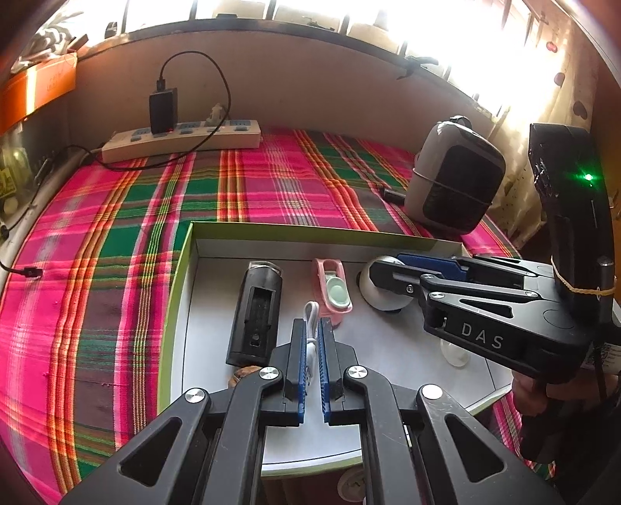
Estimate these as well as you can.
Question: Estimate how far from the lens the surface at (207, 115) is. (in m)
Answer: 0.344 m

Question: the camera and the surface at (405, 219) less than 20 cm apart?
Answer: no

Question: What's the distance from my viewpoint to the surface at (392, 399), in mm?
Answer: 64 mm

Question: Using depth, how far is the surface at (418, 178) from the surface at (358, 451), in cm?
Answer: 26.0 cm

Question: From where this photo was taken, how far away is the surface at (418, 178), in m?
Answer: 0.237 m

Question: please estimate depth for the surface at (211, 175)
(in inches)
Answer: 9.8 in

